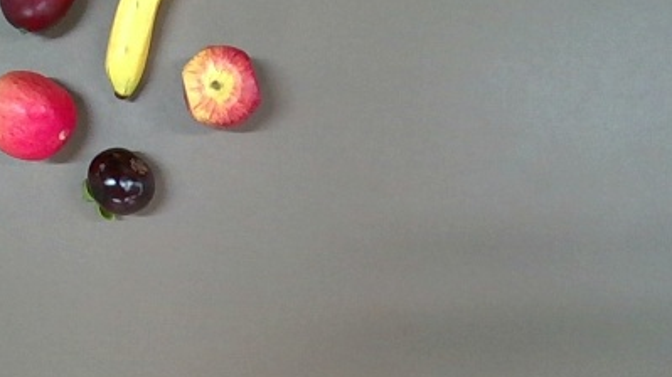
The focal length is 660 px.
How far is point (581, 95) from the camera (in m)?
0.60
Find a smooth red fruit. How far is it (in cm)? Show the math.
Position in the image: (26, 110)
Opposite edges: (27, 71), (27, 159)
Span in pixels = 159 - 71 = 88 px
Physical span ≈ 7.5 cm
Distance = focal length · physical span / span in pixels = 660 · 7.5 / 88 = 56.2 cm
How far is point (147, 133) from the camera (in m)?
0.61
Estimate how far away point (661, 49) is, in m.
0.59
